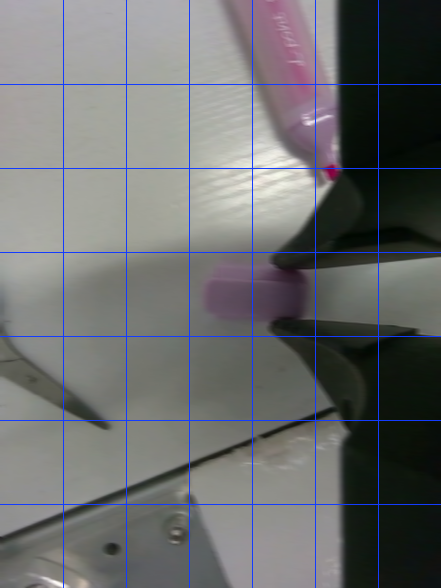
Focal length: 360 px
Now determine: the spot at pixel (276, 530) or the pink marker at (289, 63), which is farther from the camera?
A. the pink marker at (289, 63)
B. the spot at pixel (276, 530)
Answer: B
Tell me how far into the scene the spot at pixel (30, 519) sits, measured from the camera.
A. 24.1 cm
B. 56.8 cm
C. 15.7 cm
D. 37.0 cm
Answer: C
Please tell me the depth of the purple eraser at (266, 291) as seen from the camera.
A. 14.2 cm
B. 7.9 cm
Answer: A
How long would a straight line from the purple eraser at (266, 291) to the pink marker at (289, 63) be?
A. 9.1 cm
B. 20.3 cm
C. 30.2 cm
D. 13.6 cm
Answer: A
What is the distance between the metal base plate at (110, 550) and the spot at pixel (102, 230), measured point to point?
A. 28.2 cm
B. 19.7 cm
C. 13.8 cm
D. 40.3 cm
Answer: C
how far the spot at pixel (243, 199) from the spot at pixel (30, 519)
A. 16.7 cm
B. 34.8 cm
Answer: A
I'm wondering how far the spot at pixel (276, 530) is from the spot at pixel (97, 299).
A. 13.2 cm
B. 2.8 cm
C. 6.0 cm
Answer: A
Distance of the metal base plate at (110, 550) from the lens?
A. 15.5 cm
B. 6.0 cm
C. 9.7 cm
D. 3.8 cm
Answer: A
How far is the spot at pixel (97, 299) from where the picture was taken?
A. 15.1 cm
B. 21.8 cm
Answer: A
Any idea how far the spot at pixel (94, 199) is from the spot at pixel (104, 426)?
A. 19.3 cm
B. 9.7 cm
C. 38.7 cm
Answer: B
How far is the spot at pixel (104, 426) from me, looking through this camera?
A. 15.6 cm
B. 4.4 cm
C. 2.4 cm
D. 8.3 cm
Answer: A
